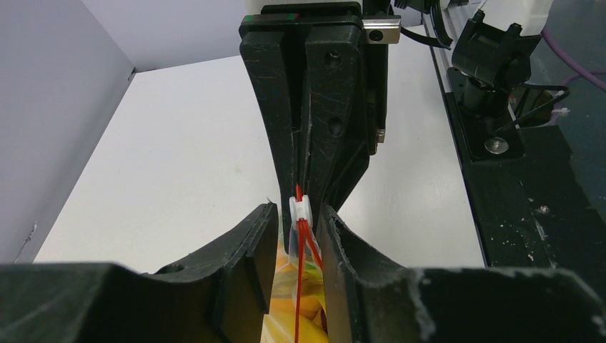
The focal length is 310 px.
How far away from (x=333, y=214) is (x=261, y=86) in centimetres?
7.5

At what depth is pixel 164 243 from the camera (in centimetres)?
48.3

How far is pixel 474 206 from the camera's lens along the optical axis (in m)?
0.409

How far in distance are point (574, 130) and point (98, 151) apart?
2.770 ft

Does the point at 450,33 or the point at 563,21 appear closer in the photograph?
the point at 450,33

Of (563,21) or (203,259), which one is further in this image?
(563,21)

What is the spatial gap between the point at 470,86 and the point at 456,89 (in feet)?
0.200

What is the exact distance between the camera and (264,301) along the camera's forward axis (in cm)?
11.0

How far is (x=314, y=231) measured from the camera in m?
0.174

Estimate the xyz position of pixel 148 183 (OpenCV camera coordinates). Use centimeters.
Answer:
(-28.8, 1.5, 56.2)

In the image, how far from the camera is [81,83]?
678 mm

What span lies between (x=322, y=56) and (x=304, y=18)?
2.4cm

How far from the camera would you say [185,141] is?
0.602 meters

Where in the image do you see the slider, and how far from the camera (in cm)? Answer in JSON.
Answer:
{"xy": [302, 209], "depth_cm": 16.9}

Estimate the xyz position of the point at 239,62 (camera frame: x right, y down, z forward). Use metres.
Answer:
(-0.157, -0.259, 0.711)

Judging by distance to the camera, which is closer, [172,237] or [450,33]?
[450,33]

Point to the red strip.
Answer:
(299, 285)

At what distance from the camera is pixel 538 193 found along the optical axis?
1.304ft

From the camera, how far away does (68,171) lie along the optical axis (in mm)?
634
